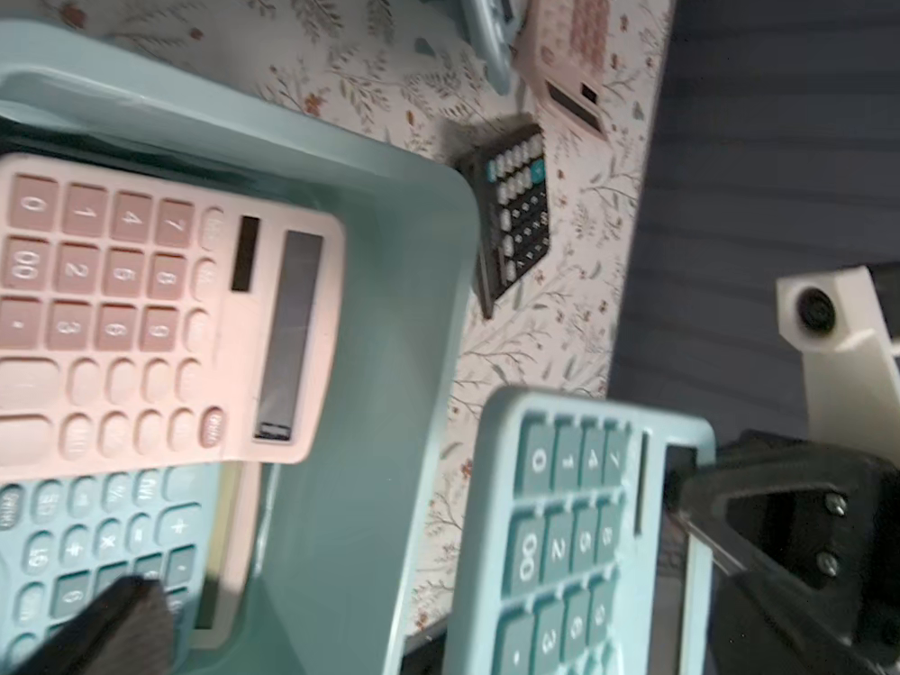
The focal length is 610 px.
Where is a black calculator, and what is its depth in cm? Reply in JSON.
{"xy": [507, 168], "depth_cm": 49.5}
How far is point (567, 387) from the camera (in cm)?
66.5
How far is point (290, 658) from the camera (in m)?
0.32
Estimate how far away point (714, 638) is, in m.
0.10
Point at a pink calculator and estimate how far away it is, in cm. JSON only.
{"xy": [153, 296], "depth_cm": 25.5}
